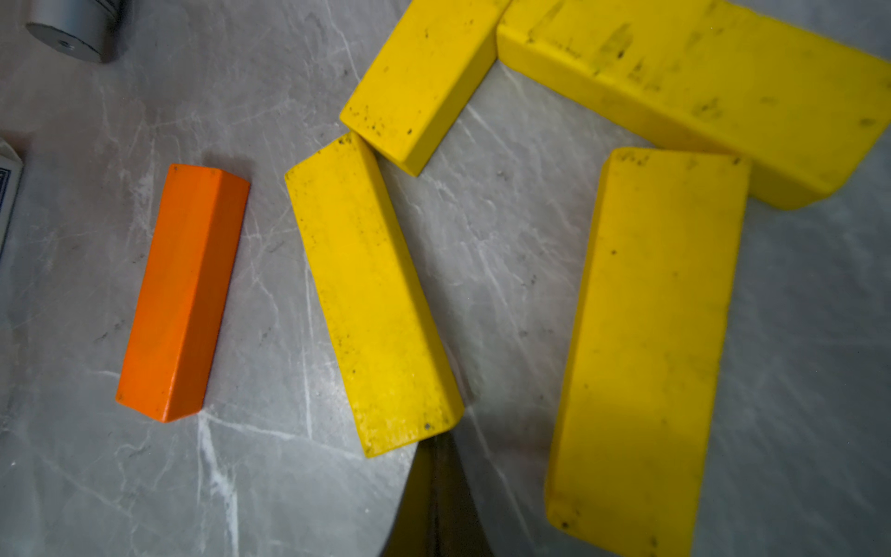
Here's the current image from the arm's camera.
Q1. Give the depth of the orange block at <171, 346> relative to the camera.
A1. about 116 millimeters

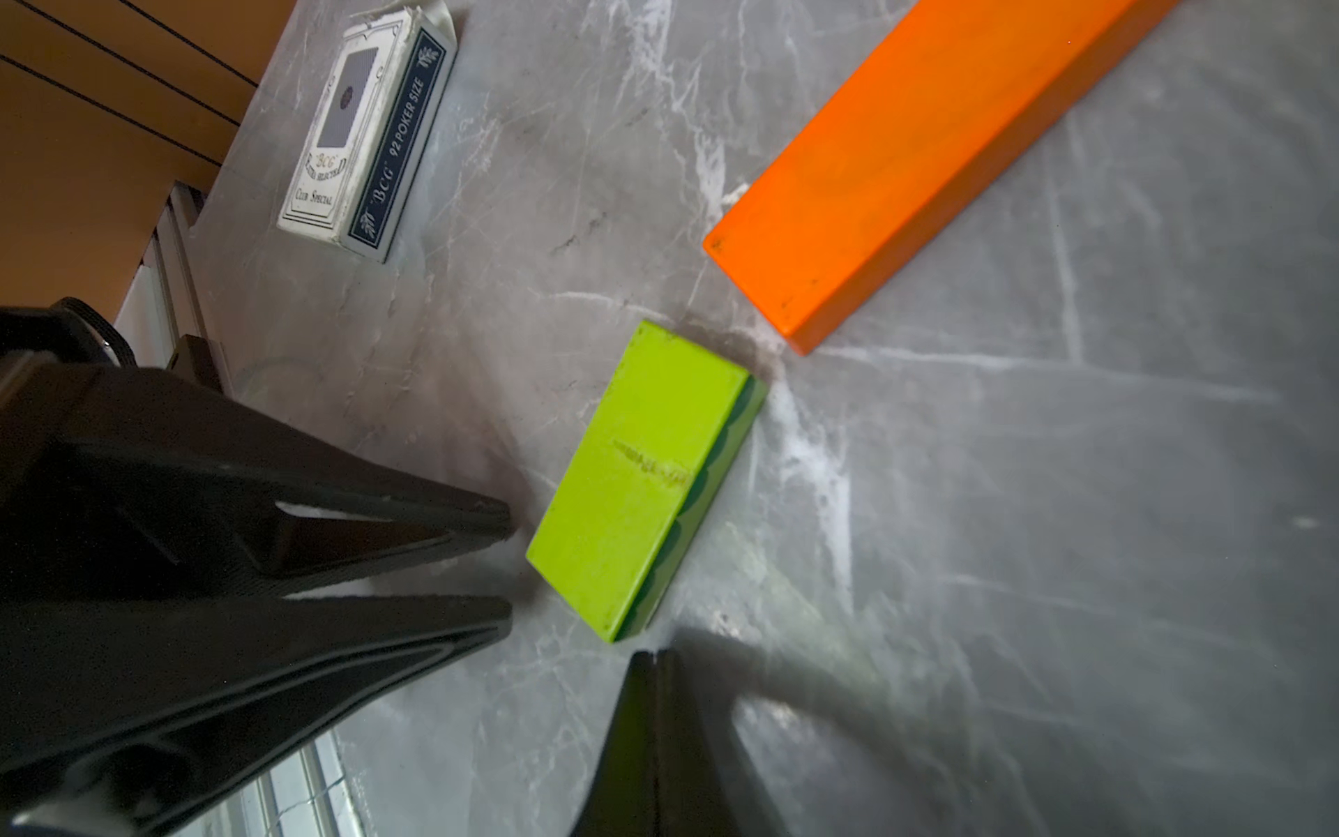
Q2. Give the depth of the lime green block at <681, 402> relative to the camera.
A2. about 94 millimeters

